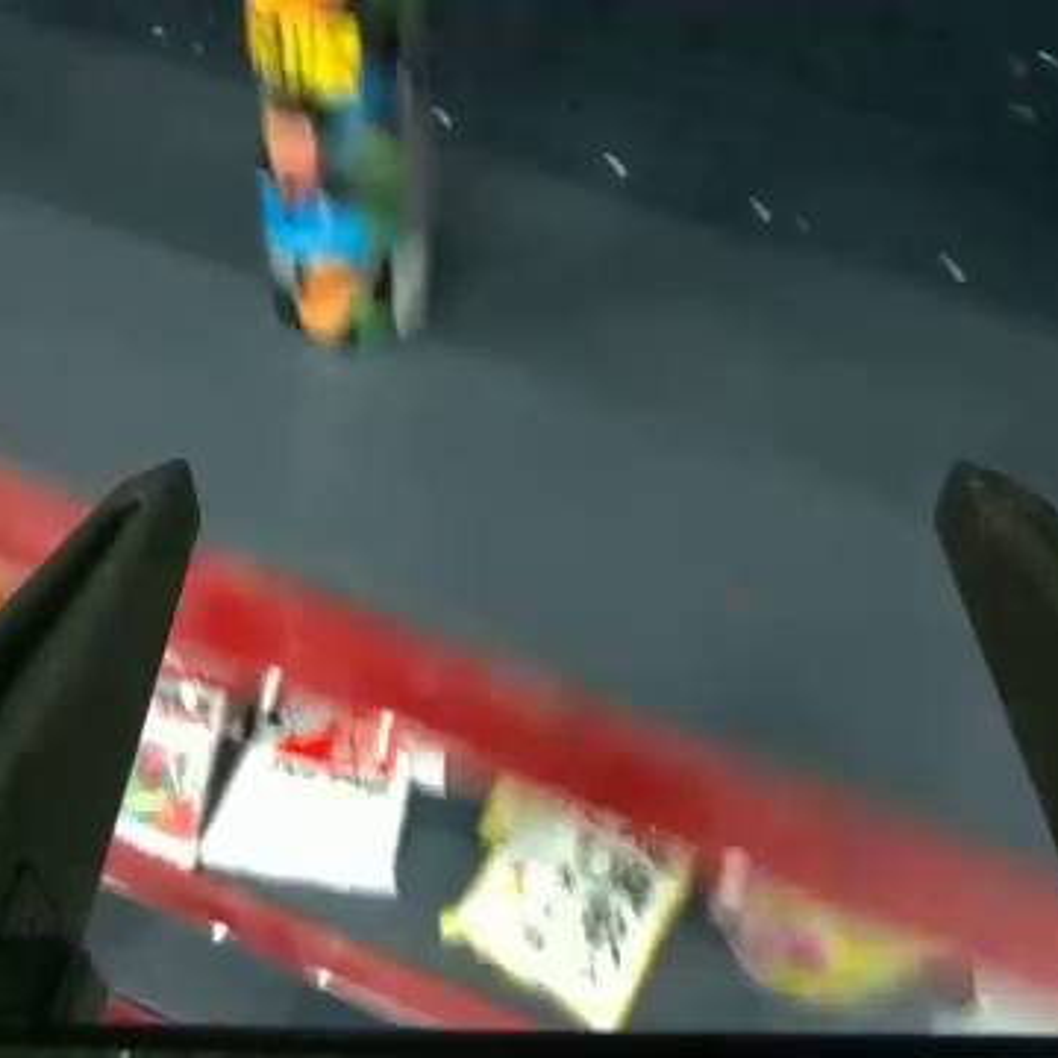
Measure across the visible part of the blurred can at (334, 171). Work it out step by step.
Real size ≈ 6.0 cm
Endpoints: (261, 177), (431, 165)
Apparent size = √((431 − 261)² + (177 − 165)²) = 170 px
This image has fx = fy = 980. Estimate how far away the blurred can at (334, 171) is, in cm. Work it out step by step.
Depth = focal length × real size / apparent size = 980 × 6.0 / 170 = 34.6 cm
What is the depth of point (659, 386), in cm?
41.1
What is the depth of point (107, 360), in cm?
39.2
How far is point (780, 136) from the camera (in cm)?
46.3
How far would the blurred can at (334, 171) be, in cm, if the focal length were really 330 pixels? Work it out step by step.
Depth = focal length × real size / apparent size = 330 × 6.0 / 170 = 11.6 cm
